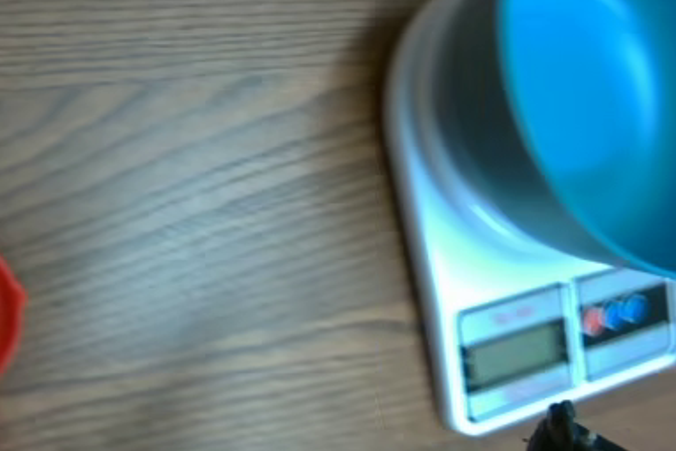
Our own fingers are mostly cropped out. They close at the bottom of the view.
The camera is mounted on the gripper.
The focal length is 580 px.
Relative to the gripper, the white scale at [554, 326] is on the right.
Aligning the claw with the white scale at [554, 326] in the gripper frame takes 144 mm to the right and 91 mm down.
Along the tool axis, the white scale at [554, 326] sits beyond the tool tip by 166 mm.
